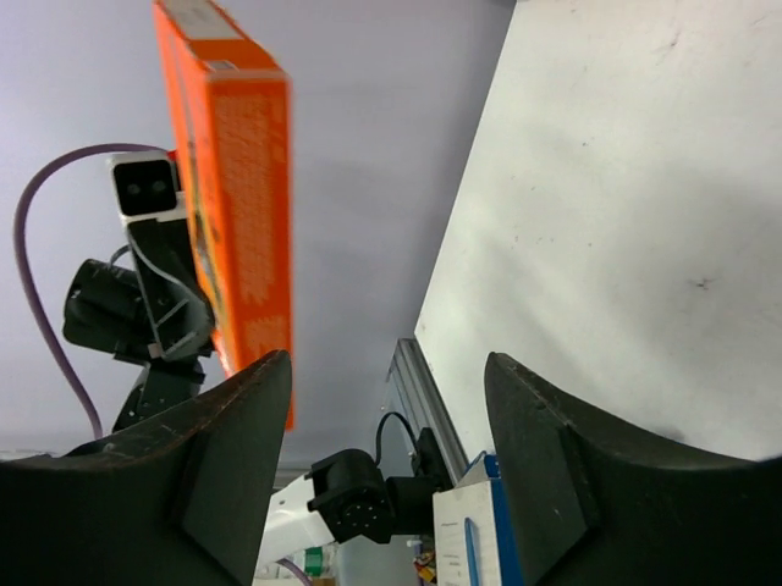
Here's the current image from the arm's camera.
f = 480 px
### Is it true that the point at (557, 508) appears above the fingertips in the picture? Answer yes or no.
No.

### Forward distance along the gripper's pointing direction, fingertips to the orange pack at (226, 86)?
The gripper's remaining advance to be level with the orange pack at (226, 86) is 4.4 centimeters.

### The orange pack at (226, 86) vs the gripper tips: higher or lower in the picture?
The orange pack at (226, 86) is higher in the picture.

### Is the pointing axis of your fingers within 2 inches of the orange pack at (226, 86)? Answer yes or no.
No.

